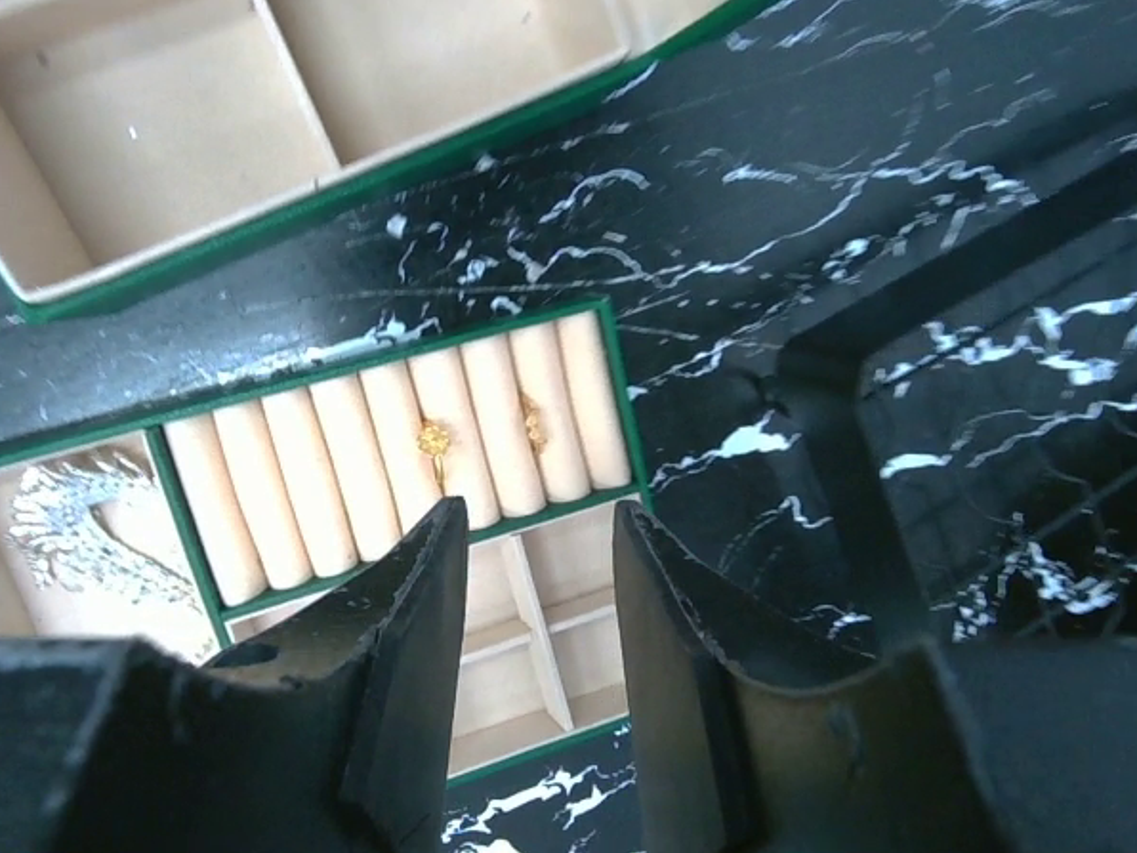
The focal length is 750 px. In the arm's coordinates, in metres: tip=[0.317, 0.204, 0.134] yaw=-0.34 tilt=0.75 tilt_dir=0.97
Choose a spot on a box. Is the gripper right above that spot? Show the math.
Box: pixel (147, 113)
Spot straight below the gripper: (470, 431)
Gap right in the image ≈ -0.094 m
Gap up in the image ≈ 0.100 m
Image right, in the arm's axes = (cos(yaw), sin(yaw)) = (cos(-0.34), sin(-0.34)) = (0.943, -0.333)
Image up, in the arm's axes = (-sin(yaw), cos(yaw)) = (0.333, 0.943)
Move = gap right × image right + gap up × image up = -0.094 × (0.943, -0.333) + 0.100 × (0.333, 0.943) = (-0.055, 0.126) m
Target = tip + move = (0.317, 0.204) + (-0.055, 0.126) = (0.262, 0.330) m
Length of the move = √((-0.055)² + 0.126²) = 0.137 m
Lined up (within 0.02 m)? 0.137 ≥ 0.02, so no
